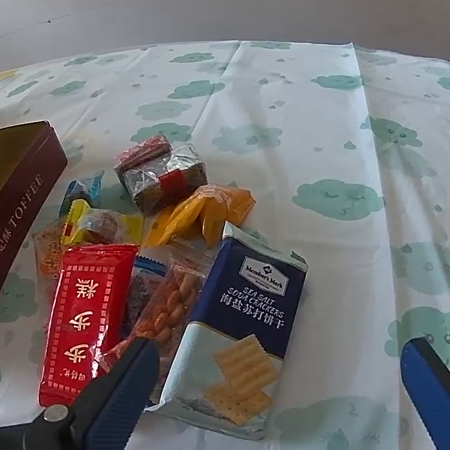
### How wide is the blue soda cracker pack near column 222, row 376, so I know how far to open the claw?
Roughly 5.5 cm

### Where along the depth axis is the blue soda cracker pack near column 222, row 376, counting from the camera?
Roughly 16.4 cm

